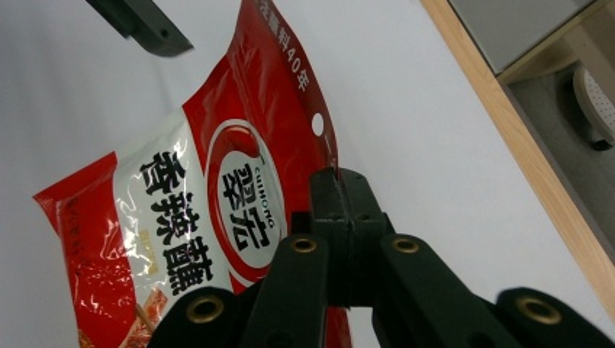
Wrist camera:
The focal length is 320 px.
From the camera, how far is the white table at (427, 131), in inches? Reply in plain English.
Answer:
From where the picture was taken, the white table at (427, 131) is about 13.9 inches away.
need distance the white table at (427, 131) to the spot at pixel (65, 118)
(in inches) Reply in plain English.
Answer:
The distance of the white table at (427, 131) from the spot at pixel (65, 118) is about 13.3 inches.
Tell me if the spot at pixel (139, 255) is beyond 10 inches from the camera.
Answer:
No
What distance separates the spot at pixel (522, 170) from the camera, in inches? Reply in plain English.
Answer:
Seen from the camera, the spot at pixel (522, 170) lies at a depth of 16.0 inches.
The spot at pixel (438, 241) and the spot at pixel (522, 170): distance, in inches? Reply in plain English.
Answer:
Measured in 3D, the distance from the spot at pixel (438, 241) to the spot at pixel (522, 170) is 7.8 inches.
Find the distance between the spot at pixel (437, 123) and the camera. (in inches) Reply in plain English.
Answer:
The spot at pixel (437, 123) appears at a camera distance of 14.2 inches.
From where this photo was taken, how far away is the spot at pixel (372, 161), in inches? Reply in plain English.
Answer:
The camera sees the spot at pixel (372, 161) at a depth of 12.3 inches.
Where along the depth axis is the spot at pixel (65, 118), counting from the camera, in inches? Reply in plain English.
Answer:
The spot at pixel (65, 118) has a depth from the camera of 9.4 inches.
